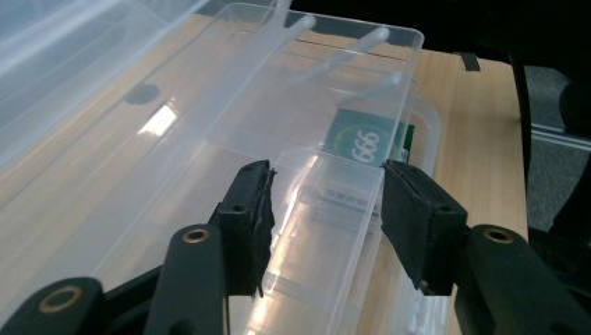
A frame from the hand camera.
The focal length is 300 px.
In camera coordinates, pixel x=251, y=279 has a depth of 7.5 centimeters.
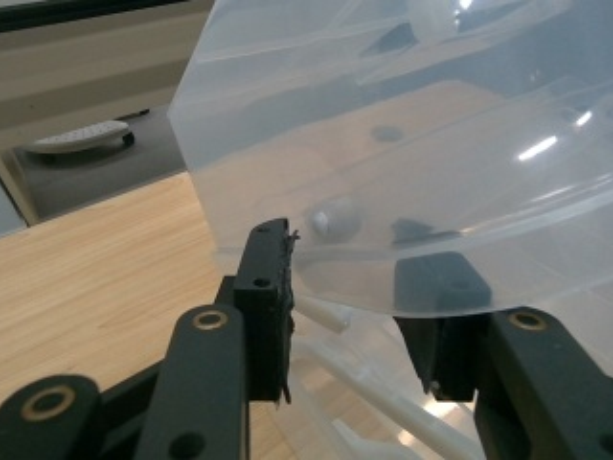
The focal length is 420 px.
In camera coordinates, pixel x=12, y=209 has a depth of 127.3 centimeters.
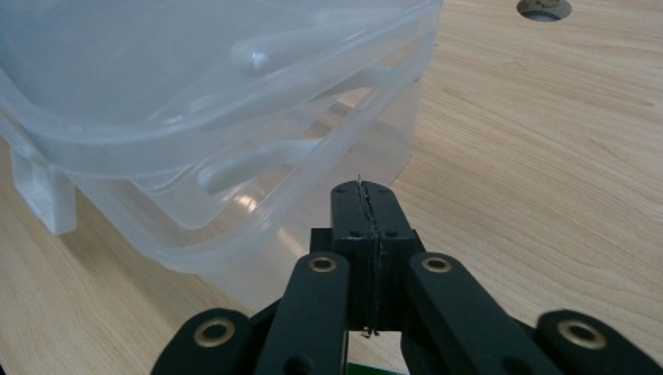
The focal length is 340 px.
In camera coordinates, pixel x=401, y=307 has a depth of 8.2 centimeters.
